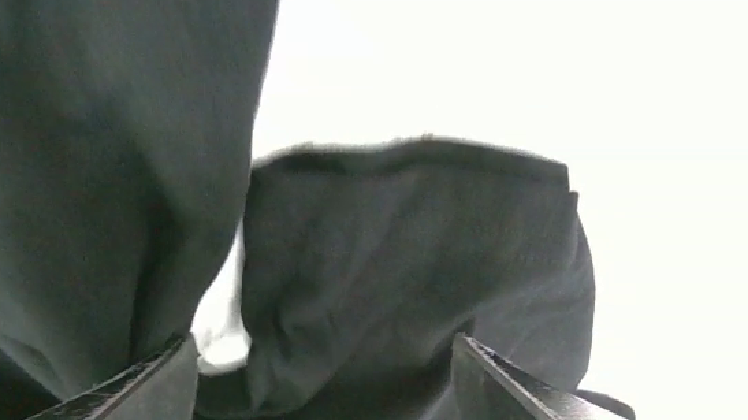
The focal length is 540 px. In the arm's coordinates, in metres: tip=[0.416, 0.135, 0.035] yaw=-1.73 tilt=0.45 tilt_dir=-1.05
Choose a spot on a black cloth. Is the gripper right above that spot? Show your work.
Black cloth: pixel (412, 268)
Going straight down, the gripper lands at: (295, 315)
Gap right in the image ≈ 0.040 m
Gap up in the image ≈ 0.007 m
Image right, in the arm's axes = (cos(yaw), sin(yaw)) = (cos(-1.73), sin(-1.73)) = (-0.159, -0.987)
Image up, in the arm's axes = (-sin(yaw), cos(yaw)) = (0.987, -0.159)
Move = gap right × image right + gap up × image up = 0.040 × (-0.159, -0.987) + 0.007 × (0.987, -0.159) = (0.001, -0.041) m
Target = tip + move = (0.416, 0.135) + (0.001, -0.041) = (0.417, 0.094) m
Distance to move = √(0.001² + (-0.041)²) = 0.041 m
Lined up (within 0.02 m)? 0.041 ≥ 0.02, so no
